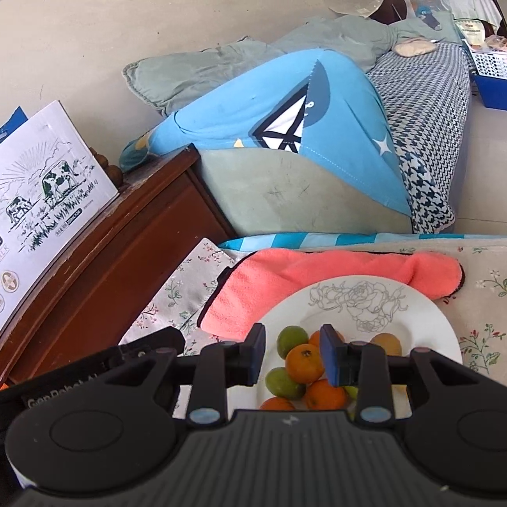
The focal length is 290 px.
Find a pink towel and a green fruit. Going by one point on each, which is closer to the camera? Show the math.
Pink towel: at (268, 275), depth ≈ 33.5 cm
Green fruit: at (292, 337), depth ≈ 24.6 cm
Compare the depths: 24.6 < 33.5
Closer: green fruit
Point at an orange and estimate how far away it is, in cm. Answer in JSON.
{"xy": [303, 361], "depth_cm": 20.7}
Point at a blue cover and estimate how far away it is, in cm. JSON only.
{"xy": [309, 103], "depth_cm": 27.6}
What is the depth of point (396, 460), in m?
0.042
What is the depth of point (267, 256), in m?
0.375
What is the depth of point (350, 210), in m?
0.363
